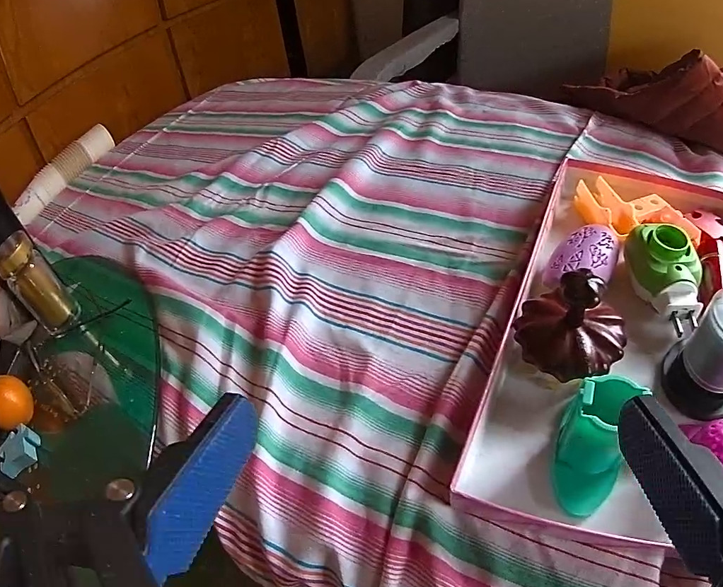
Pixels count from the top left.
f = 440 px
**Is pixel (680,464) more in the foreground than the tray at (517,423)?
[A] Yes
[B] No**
A

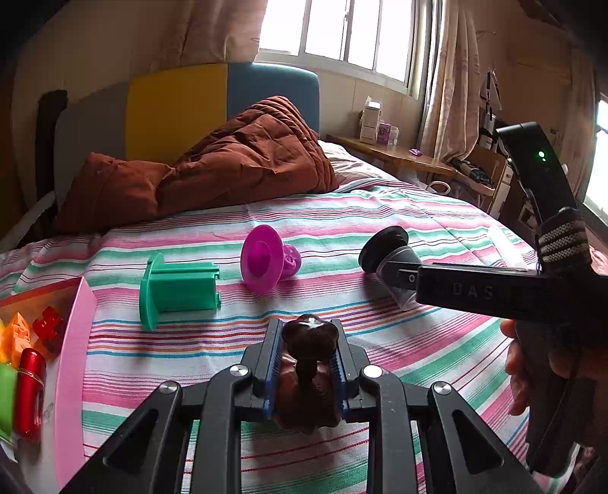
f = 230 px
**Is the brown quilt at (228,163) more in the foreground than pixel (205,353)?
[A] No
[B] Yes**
A

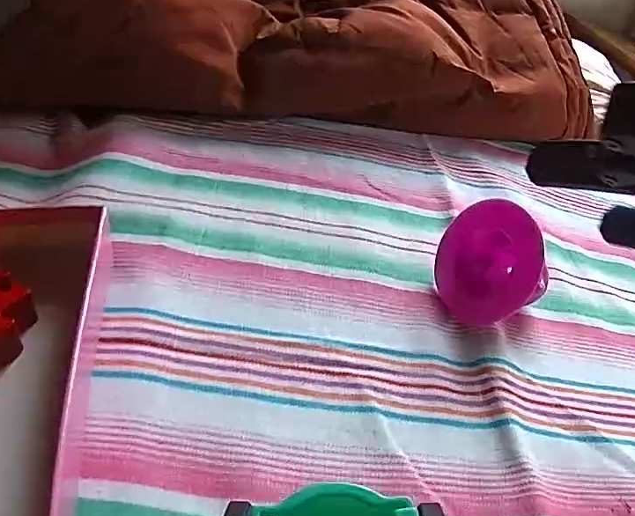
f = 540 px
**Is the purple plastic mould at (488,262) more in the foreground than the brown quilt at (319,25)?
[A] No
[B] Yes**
B

